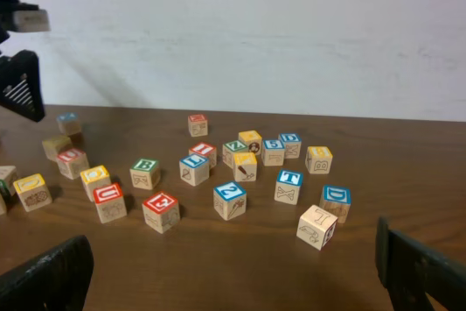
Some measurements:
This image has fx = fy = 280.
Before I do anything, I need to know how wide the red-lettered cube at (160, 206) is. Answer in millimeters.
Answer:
44
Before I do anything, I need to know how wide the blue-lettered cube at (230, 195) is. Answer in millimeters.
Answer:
41
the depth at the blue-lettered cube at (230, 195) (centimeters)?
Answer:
33.0
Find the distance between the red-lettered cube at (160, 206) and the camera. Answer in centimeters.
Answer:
31.4
